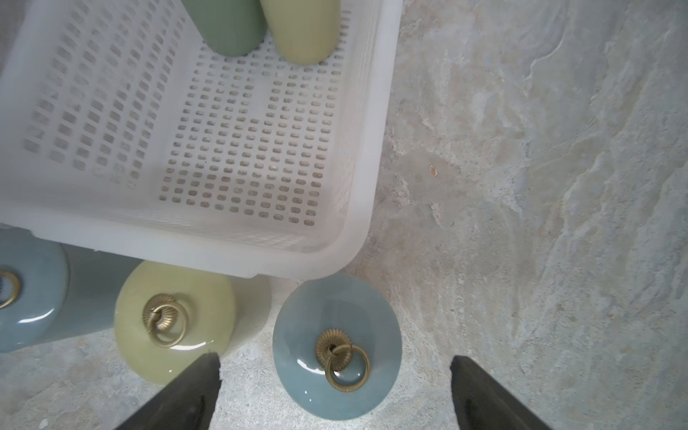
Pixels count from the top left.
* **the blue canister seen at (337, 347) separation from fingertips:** 43 mm
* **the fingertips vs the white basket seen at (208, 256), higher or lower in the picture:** lower
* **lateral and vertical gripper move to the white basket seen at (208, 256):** 76 mm left, 9 mm up
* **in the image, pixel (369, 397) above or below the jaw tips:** below
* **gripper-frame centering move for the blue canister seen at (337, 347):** 1 mm right, 30 mm down
